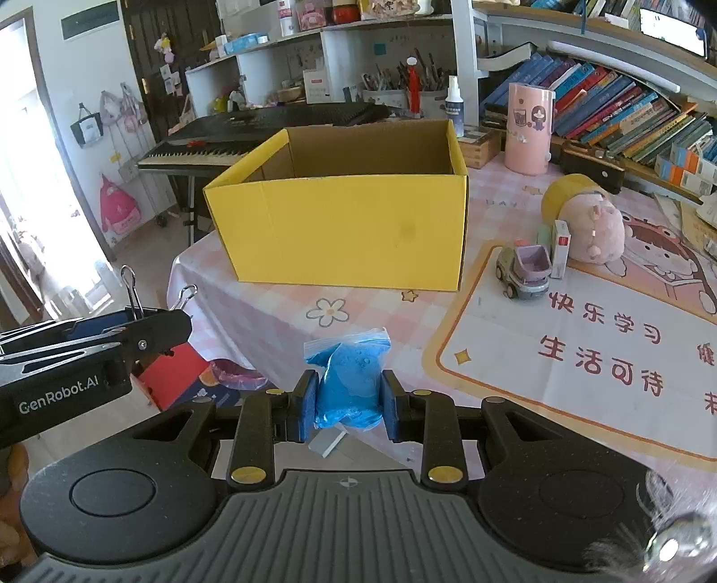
estimated depth of the surface at (410, 27): 749 millimeters
measured depth of the surface at (178, 118): 1726 millimeters
the surface at (132, 181) distance from the surface at (587, 70): 2632 millimeters
the surface at (331, 314) depth from viewpoint: 306 millimeters
